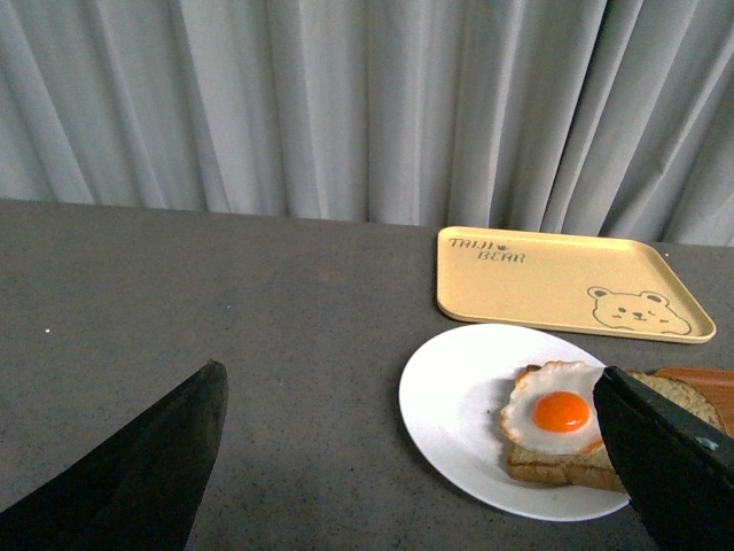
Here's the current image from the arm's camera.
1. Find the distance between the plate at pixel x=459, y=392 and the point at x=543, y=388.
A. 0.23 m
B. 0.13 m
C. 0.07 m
C
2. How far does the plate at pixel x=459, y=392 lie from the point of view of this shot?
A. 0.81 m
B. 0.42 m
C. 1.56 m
B
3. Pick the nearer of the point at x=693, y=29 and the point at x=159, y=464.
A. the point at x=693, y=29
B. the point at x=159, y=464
B
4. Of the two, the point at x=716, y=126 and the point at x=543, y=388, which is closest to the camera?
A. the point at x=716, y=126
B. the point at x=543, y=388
B
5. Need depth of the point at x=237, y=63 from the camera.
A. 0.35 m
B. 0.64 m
B
